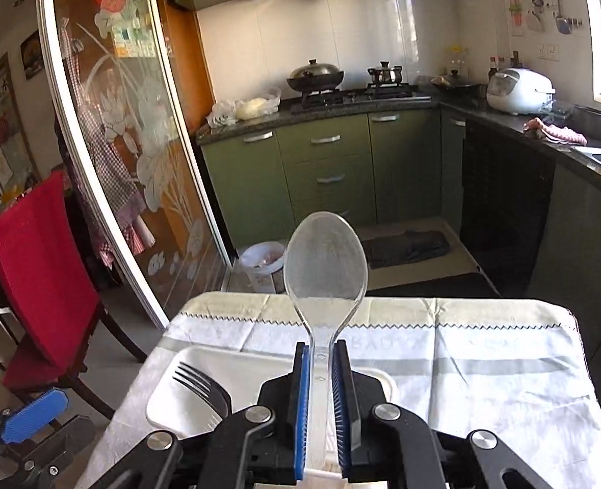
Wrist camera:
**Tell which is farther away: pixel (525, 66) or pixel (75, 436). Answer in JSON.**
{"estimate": "pixel (525, 66)"}

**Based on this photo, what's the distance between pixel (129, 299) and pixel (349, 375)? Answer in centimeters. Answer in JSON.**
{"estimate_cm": 213.7}

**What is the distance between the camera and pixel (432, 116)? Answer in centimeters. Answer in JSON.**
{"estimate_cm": 147.6}

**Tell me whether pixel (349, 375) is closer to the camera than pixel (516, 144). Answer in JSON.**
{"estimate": true}

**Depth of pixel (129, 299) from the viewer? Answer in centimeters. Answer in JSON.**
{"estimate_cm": 186.1}

